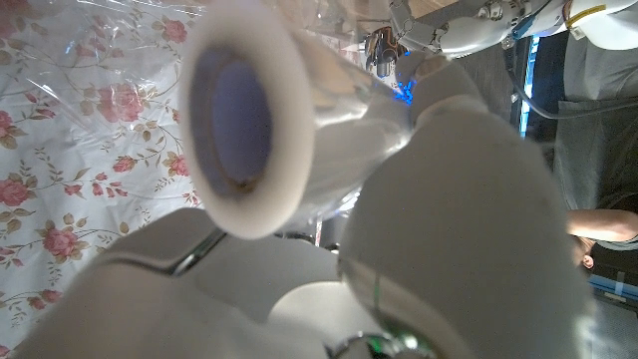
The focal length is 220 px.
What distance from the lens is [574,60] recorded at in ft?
4.002

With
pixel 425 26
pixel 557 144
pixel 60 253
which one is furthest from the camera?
pixel 557 144

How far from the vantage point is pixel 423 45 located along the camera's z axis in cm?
31.6

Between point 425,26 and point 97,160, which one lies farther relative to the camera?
point 97,160

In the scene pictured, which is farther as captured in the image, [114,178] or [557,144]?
[557,144]

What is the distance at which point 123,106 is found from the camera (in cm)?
52.3

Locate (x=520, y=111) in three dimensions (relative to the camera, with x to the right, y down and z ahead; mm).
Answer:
(1402, -497, 1563)

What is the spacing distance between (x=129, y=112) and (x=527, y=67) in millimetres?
2122

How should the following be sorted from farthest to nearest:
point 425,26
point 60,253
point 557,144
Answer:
point 557,144 → point 60,253 → point 425,26

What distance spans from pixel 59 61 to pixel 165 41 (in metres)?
0.203

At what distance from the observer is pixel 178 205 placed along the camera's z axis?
0.619 meters

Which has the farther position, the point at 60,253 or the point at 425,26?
the point at 60,253

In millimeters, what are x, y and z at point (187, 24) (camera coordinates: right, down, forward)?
(-349, -390, 573)

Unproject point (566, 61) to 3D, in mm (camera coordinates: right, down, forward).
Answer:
(1385, -660, 1254)

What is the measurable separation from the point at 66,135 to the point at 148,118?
148mm

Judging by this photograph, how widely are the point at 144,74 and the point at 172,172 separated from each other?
0.227m

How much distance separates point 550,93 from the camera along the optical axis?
133.4 cm

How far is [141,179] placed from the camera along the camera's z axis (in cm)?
56.2

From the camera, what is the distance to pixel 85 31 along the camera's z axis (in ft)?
1.526

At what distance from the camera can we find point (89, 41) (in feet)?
1.548

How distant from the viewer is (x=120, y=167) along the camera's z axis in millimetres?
535

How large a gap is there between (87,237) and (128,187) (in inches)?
5.12

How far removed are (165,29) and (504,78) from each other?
205.2 cm
